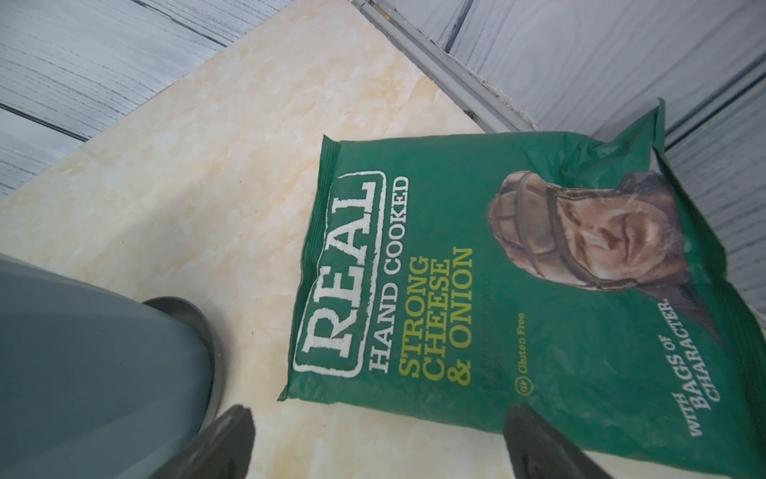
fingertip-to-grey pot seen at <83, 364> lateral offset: left: 132 mm
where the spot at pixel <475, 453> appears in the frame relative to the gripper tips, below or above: below
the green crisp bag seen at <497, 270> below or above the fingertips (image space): above
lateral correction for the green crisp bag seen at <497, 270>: right: 66 mm
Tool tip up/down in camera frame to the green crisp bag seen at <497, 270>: up
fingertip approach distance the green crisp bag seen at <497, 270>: 70 mm
